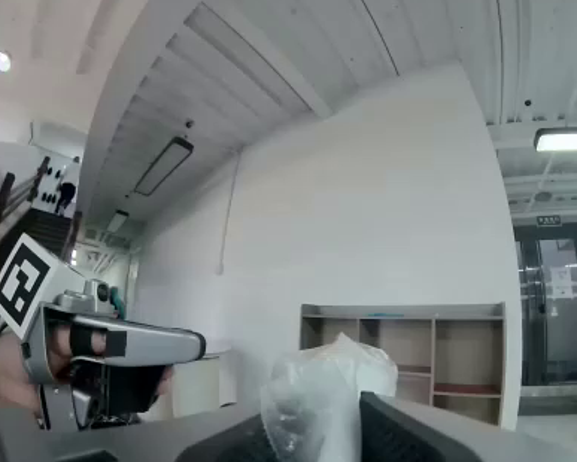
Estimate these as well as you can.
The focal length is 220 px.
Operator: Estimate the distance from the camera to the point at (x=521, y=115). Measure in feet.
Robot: 4.1 ft
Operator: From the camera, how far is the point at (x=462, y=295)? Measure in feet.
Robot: 2.3 ft
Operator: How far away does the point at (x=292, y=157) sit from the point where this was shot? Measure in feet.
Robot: 5.7 ft
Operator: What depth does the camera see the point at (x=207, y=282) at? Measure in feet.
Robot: 6.5 ft
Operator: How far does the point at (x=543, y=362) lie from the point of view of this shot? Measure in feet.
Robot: 4.8 ft
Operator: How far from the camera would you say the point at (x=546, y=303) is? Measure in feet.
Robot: 5.7 ft
